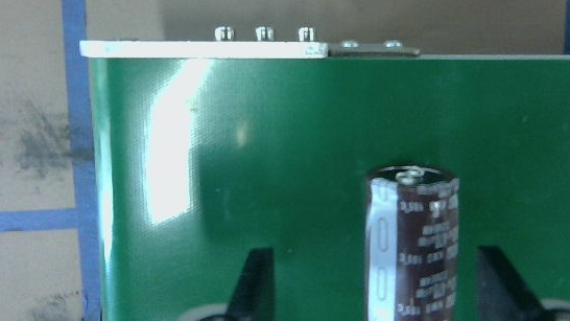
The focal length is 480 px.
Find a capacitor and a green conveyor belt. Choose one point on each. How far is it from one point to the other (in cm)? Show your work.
Capacitor: pixel (412, 253), depth ~ 15.4 cm
Green conveyor belt: pixel (259, 157), depth ~ 16.7 cm
Gap across the image ~ 5.9 cm
Depth gap = 16.7 - 15.4 = 1.3 cm
Total distance = sqrt(gap across the image**2 + depth gap**2) = sqrt(5.9**2 + 1.3**2) = 6.0 cm
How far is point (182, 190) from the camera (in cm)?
16.6
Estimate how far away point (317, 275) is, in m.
0.174
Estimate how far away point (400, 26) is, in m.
0.238
